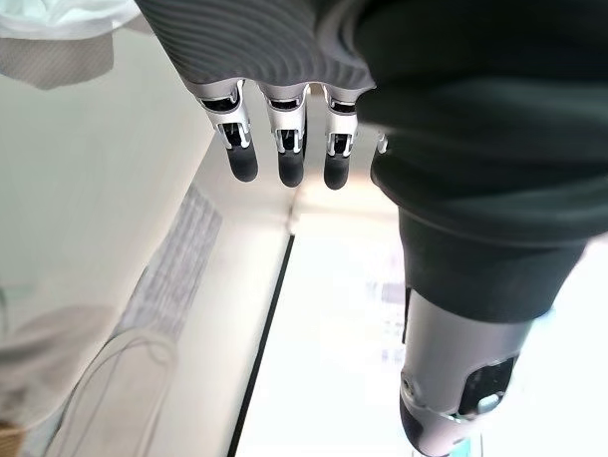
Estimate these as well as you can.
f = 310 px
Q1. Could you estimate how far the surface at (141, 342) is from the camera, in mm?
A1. about 970 mm

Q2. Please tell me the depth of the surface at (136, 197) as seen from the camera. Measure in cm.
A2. about 36.8 cm

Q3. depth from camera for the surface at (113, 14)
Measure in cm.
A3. about 28.9 cm

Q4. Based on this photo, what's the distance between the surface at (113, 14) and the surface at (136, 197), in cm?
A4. about 17.4 cm

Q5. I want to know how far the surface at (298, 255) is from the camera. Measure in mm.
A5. about 2338 mm

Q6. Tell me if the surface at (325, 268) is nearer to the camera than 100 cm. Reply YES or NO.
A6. NO

